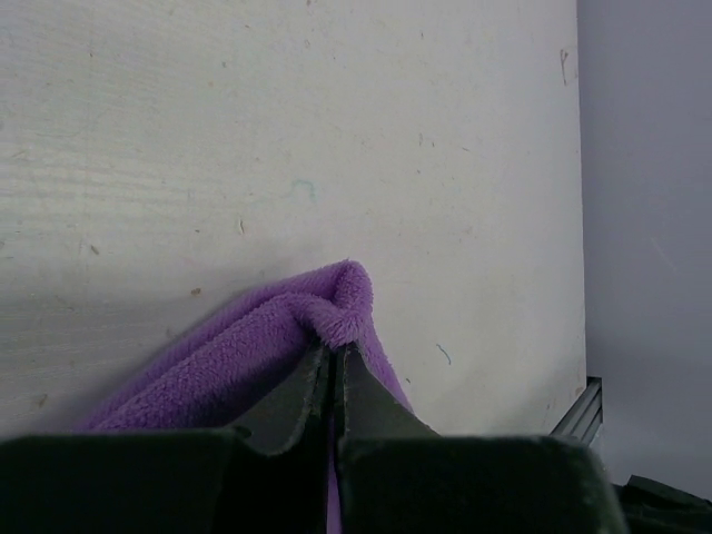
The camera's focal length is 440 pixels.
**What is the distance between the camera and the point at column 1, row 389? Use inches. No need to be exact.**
Close to 4 in.

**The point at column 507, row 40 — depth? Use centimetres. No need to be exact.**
The point at column 507, row 40 sits about 39 cm away.

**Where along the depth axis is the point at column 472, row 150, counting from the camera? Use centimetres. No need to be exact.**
32 cm or so.

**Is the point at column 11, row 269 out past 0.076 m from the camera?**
Yes.

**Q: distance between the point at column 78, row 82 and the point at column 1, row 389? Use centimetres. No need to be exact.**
About 8 cm, straight-line.

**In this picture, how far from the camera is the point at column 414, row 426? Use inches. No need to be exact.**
It's roughly 3 in from the lens.

